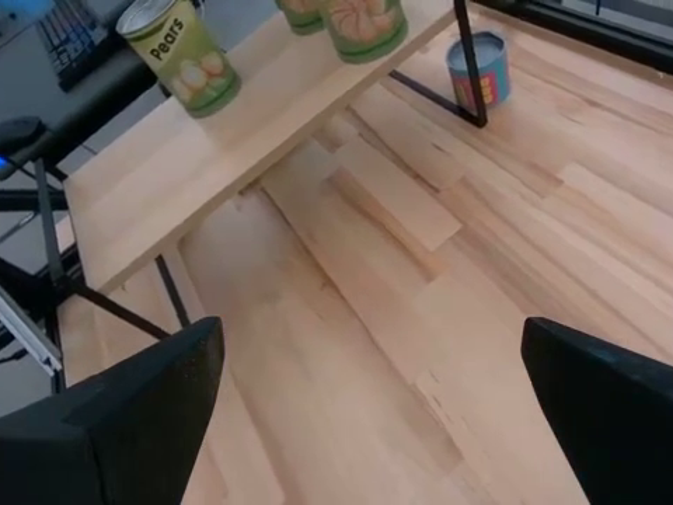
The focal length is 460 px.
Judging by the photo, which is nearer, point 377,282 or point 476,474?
point 476,474

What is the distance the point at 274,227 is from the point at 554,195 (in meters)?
0.305

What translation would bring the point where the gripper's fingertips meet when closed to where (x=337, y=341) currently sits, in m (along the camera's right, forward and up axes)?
(-0.010, 0.323, -0.065)

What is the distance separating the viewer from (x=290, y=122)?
1.298 ft

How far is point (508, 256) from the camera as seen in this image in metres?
0.411

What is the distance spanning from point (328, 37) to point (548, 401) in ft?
1.395

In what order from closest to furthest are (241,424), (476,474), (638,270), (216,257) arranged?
1. (476,474)
2. (638,270)
3. (241,424)
4. (216,257)

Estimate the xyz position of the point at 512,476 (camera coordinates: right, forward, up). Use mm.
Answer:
(124, 319, -158)

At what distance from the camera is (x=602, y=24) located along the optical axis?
0.497 meters

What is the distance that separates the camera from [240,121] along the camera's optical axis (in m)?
0.428

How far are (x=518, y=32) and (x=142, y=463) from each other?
0.633m

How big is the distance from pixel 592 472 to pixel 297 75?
0.412 meters

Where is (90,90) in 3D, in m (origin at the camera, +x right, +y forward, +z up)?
(-0.441, 0.815, 0.290)

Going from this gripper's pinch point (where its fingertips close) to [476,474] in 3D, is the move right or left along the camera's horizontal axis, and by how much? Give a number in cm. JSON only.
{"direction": "right", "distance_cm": 9.1}

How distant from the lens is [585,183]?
16.53 inches

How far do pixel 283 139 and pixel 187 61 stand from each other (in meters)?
0.121

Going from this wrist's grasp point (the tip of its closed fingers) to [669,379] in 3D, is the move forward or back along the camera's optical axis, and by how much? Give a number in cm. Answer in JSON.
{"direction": "back", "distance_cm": 3.6}

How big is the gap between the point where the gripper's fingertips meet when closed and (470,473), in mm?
277

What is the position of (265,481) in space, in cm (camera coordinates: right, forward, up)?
(-6.1, 38.6, -19.6)

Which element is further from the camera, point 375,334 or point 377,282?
point 377,282

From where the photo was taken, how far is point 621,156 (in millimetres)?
420

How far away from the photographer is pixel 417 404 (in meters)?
0.372

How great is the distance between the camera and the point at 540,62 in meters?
0.522

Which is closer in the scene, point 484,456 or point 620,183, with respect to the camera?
point 484,456

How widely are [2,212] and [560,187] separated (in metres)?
0.638

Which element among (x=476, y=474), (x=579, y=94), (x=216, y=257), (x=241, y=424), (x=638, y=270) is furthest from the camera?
(x=216, y=257)

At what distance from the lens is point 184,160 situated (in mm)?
430
